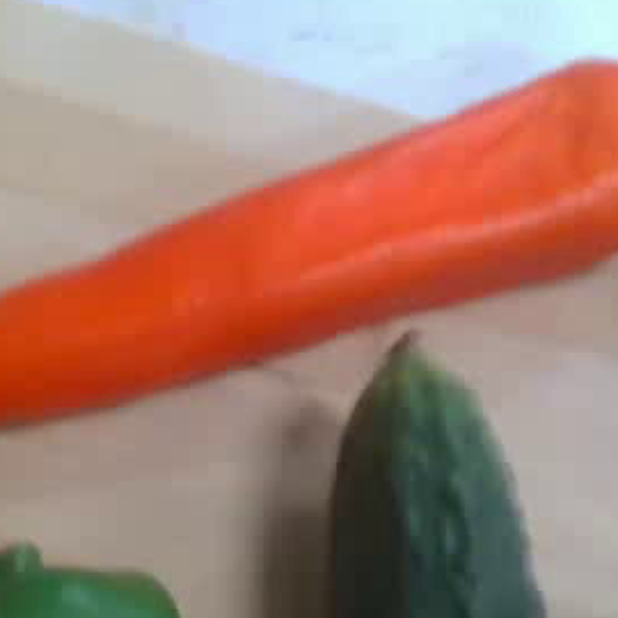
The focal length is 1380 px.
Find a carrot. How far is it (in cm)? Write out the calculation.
Position in the image: (555, 175)
Edge pixels: (245, 195), (303, 344)
Span in pixels = √((303 − 245)² + (344 − 195)²) = 160 px
Real span ≈ 3.1 cm
Depth = focal length × real span / span in pixels = 1380 × 3.1 / 160 = 26.7 cm
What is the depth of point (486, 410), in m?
0.291
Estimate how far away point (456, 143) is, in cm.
27.1
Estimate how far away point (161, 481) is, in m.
0.269
